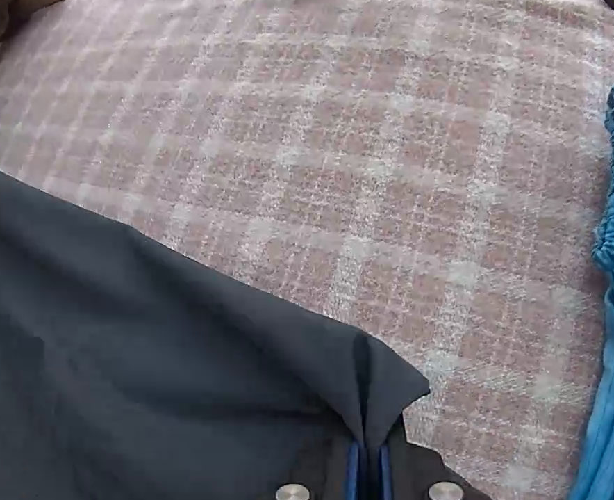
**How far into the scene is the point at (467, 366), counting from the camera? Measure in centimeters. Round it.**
16 centimeters

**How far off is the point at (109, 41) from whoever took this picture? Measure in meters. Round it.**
0.31 meters

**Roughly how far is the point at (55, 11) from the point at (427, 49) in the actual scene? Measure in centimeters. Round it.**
42 centimeters

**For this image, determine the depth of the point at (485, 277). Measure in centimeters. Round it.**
17 centimeters

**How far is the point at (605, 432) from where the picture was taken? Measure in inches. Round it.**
5 inches

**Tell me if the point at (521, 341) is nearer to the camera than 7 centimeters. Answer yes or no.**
no

